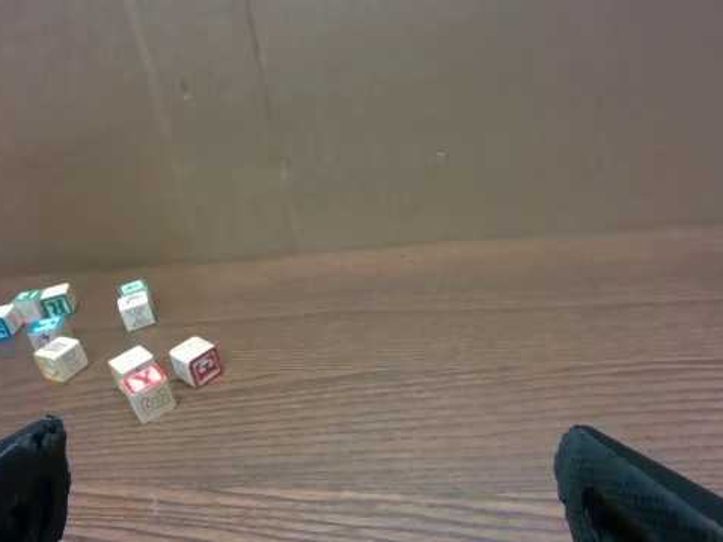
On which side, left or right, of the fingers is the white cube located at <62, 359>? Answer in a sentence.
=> To reach the white cube located at <62, 359>, the hand has to go left.
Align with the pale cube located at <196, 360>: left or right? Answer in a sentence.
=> From the hand's current position, the pale cube located at <196, 360> is to the left.
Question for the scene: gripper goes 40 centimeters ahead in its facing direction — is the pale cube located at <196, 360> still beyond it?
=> no
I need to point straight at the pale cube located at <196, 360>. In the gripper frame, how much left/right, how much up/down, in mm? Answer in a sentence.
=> The sideways and vertical offset from the gripper's axis to the pale cube located at <196, 360> is 109 millimeters left and 170 millimeters down.
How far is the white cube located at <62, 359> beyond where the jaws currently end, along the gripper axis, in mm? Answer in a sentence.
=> Counting only the direction the gripper points, the white cube located at <62, 359> is ahead of the jaw tips by 307 millimeters.
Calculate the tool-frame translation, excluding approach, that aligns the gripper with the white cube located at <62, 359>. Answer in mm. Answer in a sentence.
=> The in-plane displacement from the gripper axis to the white cube located at <62, 359> amounts to 248 millimeters left and 195 millimeters down.
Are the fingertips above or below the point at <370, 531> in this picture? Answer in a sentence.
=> In the picture, the fingertips are above the point at <370, 531>.
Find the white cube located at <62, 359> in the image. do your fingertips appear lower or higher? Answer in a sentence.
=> In the image, the fingertips appear lower than the white cube located at <62, 359>.
